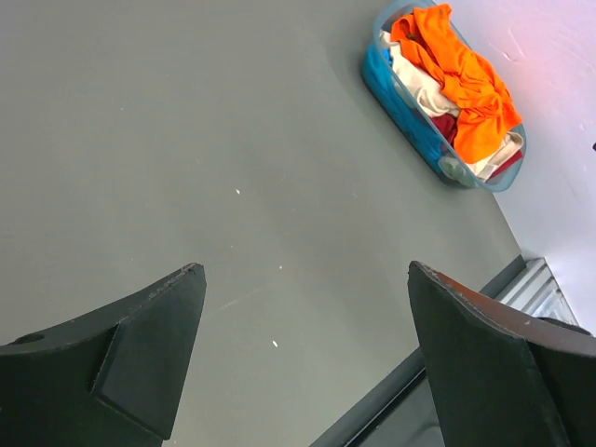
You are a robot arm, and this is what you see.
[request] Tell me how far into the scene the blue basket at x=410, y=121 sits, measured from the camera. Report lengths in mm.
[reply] 598 mm from the camera.
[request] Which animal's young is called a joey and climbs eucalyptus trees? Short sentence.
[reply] That's the koala.
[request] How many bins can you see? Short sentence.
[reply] There is one bin in view.
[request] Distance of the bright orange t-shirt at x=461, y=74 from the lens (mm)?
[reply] 593 mm or so.
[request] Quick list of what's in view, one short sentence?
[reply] A blue bin of crumpled fabric on a grey surface, a white surface beside it, and two dark gripper fingers.
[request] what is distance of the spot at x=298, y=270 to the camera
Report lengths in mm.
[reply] Around 462 mm.
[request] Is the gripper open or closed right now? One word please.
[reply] Open
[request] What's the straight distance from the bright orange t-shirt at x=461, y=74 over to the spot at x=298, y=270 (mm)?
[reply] It's about 425 mm.
